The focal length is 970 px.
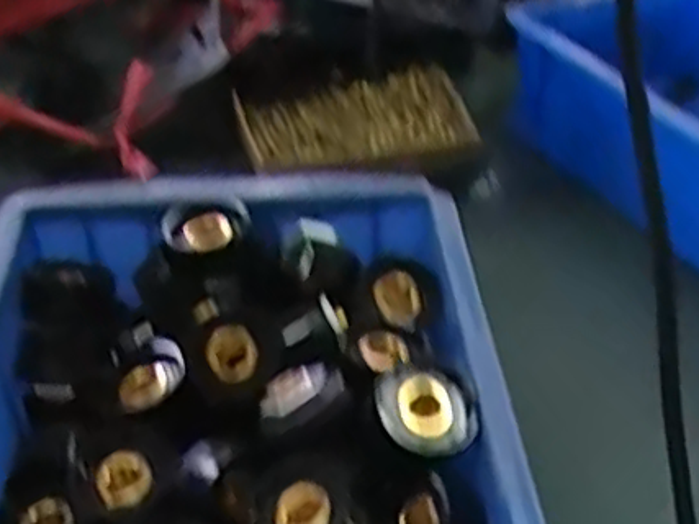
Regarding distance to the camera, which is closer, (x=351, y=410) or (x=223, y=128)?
(x=351, y=410)

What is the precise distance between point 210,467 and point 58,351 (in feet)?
0.348

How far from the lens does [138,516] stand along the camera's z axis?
34.5 cm

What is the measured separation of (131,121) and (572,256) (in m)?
0.294

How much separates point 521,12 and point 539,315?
197 millimetres

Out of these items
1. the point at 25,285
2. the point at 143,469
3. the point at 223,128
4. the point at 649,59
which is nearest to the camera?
the point at 143,469

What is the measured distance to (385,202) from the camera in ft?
1.485

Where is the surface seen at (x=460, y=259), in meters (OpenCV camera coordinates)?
(0.046, -0.001, 0.400)

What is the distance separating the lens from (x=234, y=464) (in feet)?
1.144

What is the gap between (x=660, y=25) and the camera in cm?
67.6

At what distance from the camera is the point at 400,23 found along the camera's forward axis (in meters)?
0.620

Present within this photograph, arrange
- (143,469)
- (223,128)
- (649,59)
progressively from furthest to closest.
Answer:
(649,59) → (223,128) → (143,469)

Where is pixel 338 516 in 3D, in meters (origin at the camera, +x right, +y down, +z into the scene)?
(-0.004, 0.086, 0.328)

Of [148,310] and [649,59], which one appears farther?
[649,59]

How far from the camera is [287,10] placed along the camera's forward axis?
0.616 metres

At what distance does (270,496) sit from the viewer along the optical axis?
0.340 metres

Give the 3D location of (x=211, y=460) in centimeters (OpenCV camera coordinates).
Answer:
(-5.0, 7.2, 35.1)

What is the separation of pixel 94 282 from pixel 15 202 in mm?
52

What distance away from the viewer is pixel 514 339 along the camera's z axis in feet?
2.120

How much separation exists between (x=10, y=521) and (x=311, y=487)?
126 millimetres

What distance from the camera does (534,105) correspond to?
61.5cm

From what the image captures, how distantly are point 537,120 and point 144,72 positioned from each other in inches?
9.72

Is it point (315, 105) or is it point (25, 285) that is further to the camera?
point (315, 105)
